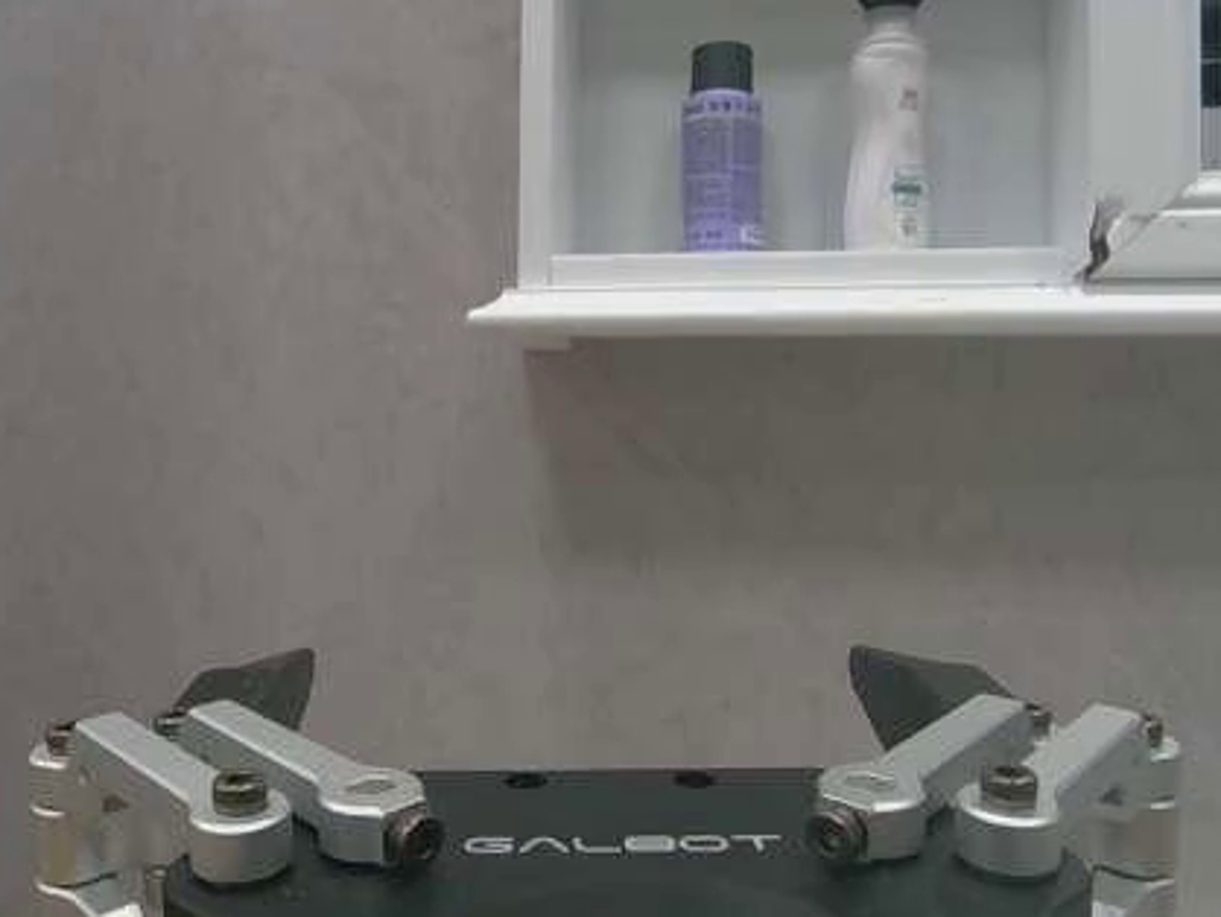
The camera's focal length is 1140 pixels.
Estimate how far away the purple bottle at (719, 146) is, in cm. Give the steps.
Real size ≈ 4.2 cm
Edges: (682, 146), (760, 146)
Apparent size = 760 − 682 = 78 px
Depth = focal length × real size / apparent size = 1140 × 4.2 / 78 = 61.4 cm
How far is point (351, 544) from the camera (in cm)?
72.2
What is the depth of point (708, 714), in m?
0.67
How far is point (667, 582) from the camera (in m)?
0.68
